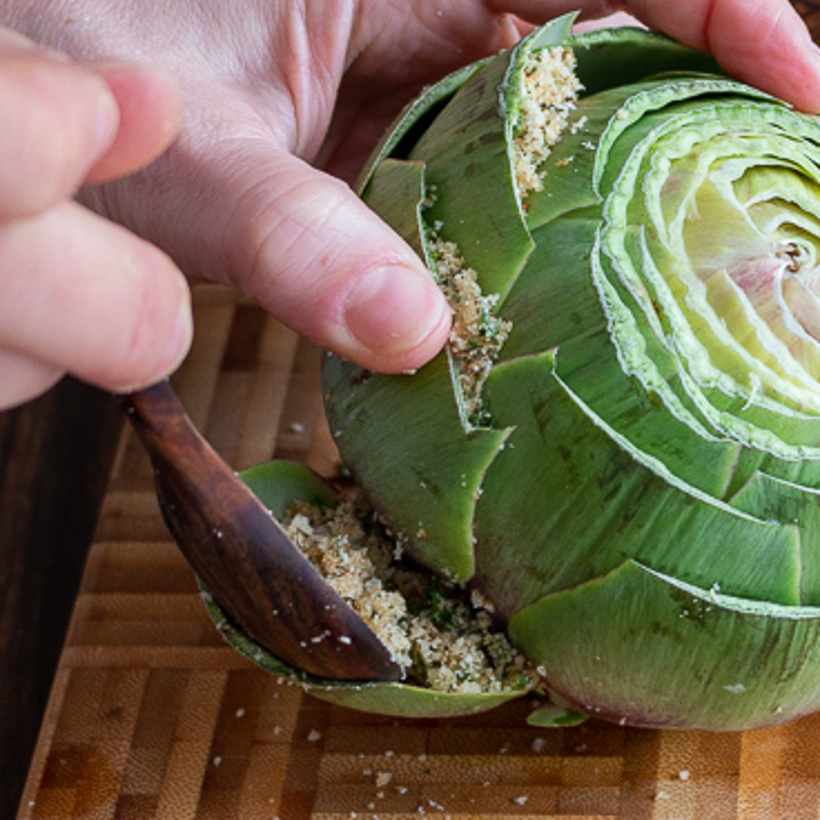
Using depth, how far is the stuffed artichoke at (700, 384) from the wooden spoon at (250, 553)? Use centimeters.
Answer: 6.1 cm
